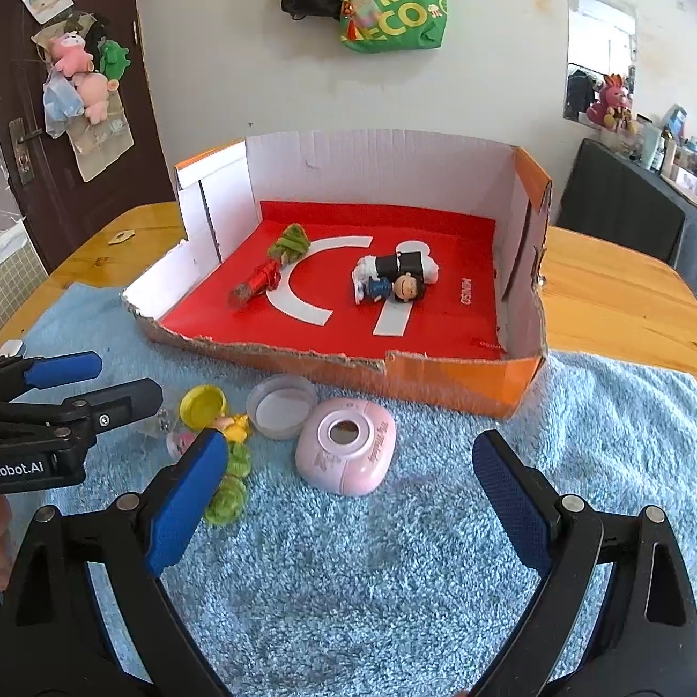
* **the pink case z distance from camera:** 5.7 inches.
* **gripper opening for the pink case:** 1.8 inches.
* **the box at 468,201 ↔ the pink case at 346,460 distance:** 10.3 inches.
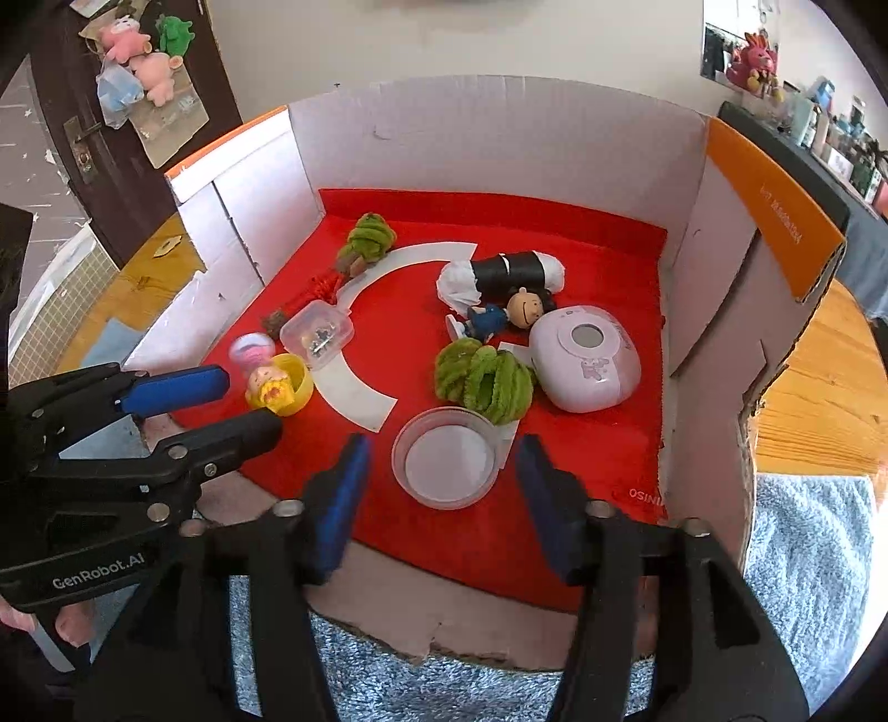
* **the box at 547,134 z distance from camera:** 6.2 inches.
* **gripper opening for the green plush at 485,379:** 1.0 inches.
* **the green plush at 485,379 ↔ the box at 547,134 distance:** 5.6 inches.
